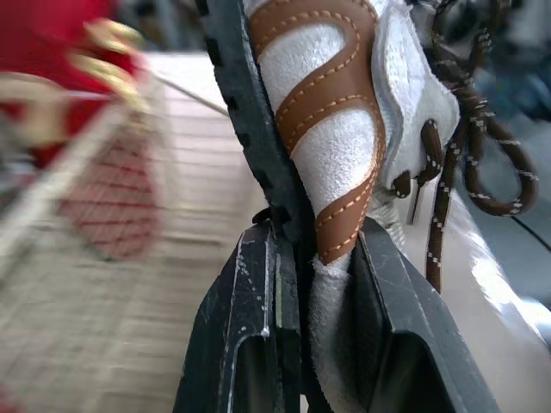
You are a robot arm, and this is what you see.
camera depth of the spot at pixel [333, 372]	70 mm.
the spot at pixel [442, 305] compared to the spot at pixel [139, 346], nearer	The spot at pixel [442, 305].
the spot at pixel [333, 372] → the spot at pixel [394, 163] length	50 mm.
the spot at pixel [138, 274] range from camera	260 mm.
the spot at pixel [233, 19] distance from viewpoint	73 mm.
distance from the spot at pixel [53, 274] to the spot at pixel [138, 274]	63 mm.
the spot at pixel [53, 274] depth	254 mm.
